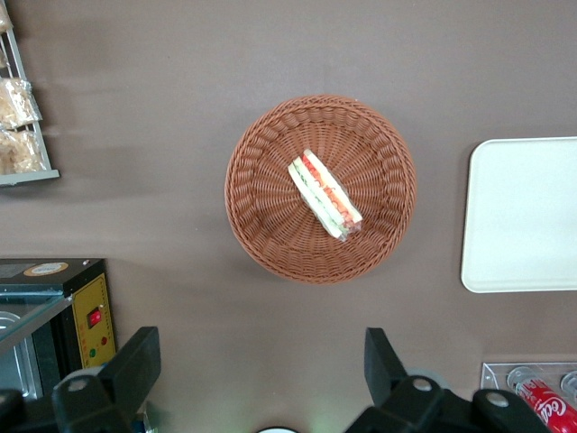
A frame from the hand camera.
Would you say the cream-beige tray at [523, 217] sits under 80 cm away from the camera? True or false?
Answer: true
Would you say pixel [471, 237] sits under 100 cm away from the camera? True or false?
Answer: true
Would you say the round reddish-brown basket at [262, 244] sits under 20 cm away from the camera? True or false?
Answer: false
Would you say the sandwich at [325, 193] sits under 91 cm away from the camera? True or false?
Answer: true
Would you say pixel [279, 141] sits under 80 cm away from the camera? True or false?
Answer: true
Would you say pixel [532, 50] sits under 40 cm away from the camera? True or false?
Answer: false
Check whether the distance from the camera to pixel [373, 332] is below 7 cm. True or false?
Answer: false
